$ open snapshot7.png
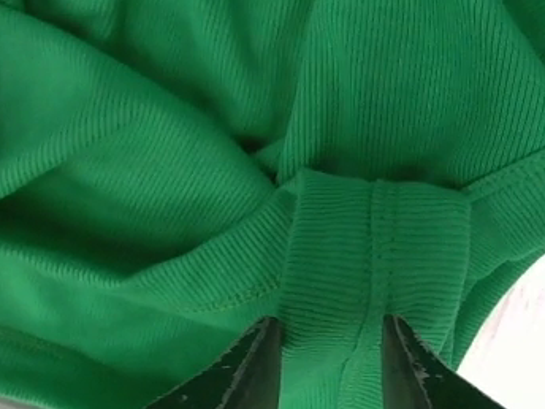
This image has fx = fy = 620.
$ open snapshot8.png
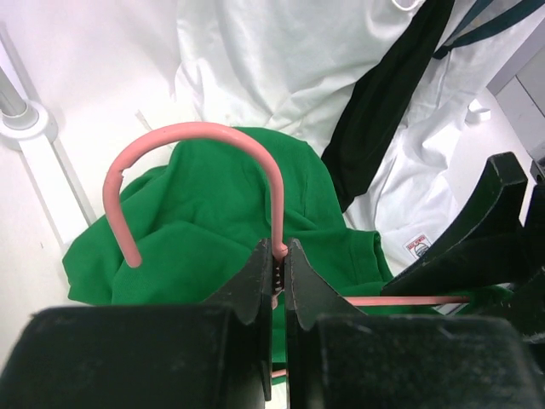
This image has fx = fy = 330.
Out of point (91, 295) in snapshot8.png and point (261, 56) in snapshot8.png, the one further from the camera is point (261, 56) in snapshot8.png.
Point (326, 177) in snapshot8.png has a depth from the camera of three hundred ninety-six millimetres.
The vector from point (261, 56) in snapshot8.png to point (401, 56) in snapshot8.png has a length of one hundred sixty millimetres.
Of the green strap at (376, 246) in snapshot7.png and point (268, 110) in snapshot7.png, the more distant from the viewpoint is point (268, 110) in snapshot7.png.
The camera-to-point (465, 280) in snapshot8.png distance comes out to two hundred millimetres.
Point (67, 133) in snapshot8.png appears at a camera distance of four hundred nineteen millimetres.
